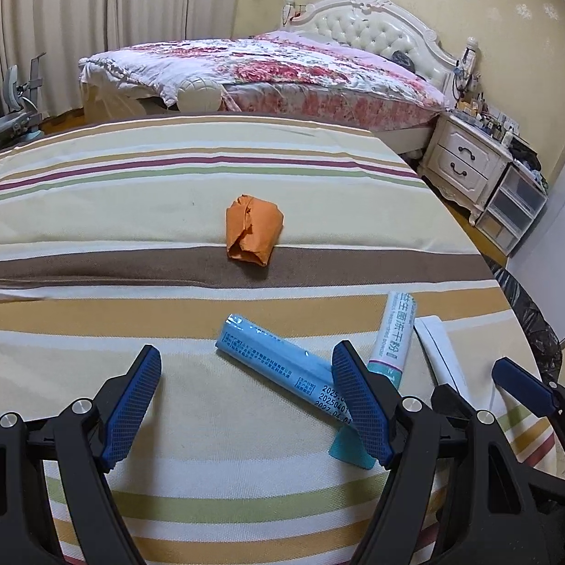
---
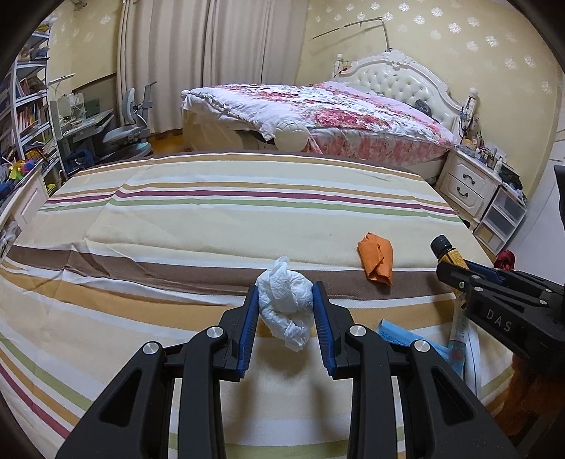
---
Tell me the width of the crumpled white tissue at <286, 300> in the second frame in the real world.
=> Roughly 4.2 cm.
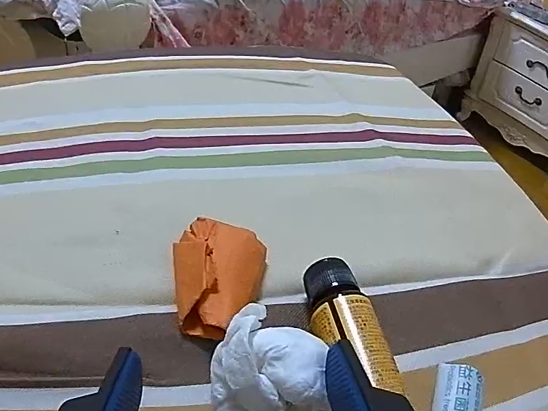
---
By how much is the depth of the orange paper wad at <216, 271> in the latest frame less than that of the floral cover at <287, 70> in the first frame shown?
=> 46.9 cm.
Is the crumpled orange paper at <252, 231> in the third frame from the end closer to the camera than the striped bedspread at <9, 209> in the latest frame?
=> Yes.
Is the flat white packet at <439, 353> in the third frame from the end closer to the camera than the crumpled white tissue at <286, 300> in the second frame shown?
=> No.
